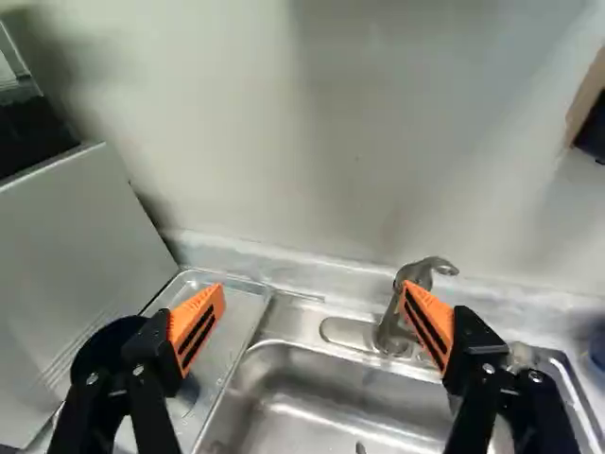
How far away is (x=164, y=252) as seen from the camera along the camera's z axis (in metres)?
0.479

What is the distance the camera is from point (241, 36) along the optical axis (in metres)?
0.271

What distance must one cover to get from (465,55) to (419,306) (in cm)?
26.7

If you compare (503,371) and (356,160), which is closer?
(503,371)

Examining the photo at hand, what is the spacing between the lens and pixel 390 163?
32.4 centimetres

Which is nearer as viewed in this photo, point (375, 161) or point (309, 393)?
point (375, 161)

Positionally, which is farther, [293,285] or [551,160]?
[293,285]

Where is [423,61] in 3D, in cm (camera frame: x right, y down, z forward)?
(12.4, -19.2, 24.5)

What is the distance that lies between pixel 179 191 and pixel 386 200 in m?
0.406

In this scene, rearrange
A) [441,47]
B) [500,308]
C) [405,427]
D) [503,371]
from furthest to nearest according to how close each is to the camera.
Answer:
[405,427] → [500,308] → [441,47] → [503,371]

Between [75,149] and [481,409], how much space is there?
0.510 meters

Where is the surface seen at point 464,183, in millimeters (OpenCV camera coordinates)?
(215, -75, 315)

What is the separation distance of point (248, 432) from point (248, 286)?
297 millimetres

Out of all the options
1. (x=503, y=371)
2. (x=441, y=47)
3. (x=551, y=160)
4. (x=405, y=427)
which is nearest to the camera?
(x=503, y=371)

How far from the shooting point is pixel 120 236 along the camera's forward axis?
380mm

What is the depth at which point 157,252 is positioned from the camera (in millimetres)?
459

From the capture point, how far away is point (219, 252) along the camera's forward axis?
1.686 ft

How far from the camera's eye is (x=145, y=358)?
0.104 metres

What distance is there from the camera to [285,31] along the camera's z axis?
258 millimetres

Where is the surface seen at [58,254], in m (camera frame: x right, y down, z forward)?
(-0.340, 0.024, 0.295)

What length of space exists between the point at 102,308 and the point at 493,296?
66.7 centimetres

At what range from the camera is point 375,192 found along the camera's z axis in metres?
0.358

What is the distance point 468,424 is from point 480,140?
312mm
